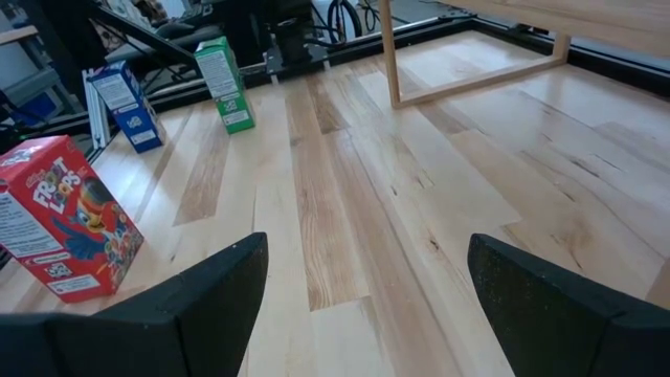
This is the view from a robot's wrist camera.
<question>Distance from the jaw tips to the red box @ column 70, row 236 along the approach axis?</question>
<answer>13.8 cm</answer>
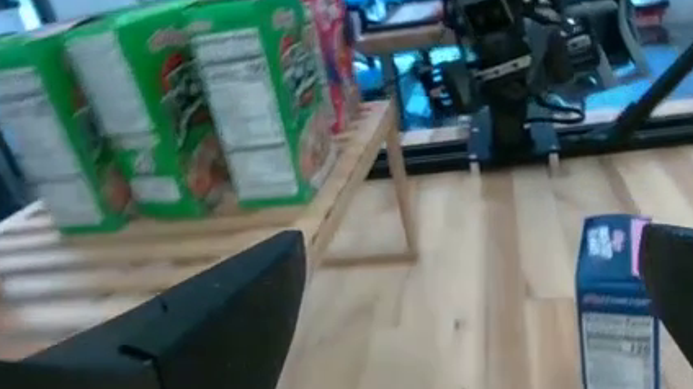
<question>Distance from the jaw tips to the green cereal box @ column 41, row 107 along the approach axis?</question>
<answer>19.8 cm</answer>
